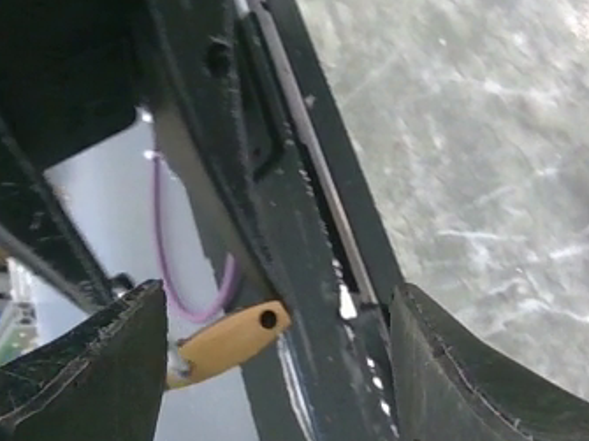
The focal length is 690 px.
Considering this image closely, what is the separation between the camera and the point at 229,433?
0.480 metres

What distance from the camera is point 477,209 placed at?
33.0 centimetres

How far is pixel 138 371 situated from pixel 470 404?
0.062 meters

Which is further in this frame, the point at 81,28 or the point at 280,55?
the point at 280,55

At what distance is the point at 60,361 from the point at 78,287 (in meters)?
0.076

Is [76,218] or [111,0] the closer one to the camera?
[111,0]

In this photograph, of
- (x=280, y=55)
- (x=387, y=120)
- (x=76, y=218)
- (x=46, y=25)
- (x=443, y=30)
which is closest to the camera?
(x=46, y=25)

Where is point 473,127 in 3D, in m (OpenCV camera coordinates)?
(0.087, -0.045, 0.334)

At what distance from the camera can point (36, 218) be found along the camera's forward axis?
161mm

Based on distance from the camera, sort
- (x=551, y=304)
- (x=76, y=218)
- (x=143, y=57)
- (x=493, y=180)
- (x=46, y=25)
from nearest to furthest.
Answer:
(x=46, y=25), (x=143, y=57), (x=551, y=304), (x=493, y=180), (x=76, y=218)

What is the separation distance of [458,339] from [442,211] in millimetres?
246

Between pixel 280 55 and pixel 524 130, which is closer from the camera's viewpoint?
pixel 524 130

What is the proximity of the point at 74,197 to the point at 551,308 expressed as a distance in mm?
572

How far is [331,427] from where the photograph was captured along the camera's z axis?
15.78 inches

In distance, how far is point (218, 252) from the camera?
0.500 metres

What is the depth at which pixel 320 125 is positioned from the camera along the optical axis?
0.432 metres

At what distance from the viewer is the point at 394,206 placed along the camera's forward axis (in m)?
0.374

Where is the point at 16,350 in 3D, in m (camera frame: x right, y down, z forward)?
(-0.340, 0.159, 0.848)

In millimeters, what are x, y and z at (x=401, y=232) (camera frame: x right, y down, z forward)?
(57, 6, 368)

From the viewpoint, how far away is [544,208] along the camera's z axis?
0.302 meters

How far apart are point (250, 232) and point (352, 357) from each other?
0.221 metres

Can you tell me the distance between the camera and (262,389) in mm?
451

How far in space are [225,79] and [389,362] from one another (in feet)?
0.789
